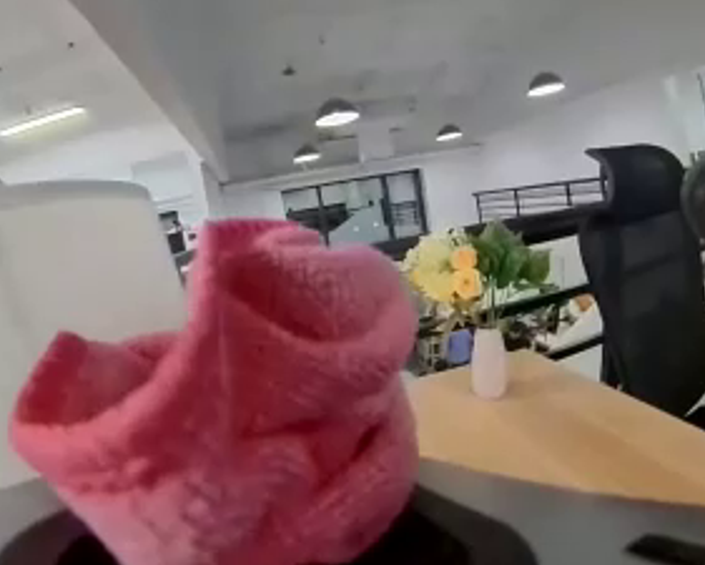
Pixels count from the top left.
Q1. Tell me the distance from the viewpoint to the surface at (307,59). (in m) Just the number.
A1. 4.62

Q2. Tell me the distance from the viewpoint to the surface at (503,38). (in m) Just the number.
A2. 4.83

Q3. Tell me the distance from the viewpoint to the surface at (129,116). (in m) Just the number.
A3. 4.23

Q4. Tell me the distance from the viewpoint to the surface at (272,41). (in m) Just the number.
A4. 4.00

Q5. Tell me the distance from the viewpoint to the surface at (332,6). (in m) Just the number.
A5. 3.58

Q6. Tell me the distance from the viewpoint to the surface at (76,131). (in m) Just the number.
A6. 3.95

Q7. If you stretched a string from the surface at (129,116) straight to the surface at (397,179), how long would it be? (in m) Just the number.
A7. 4.54

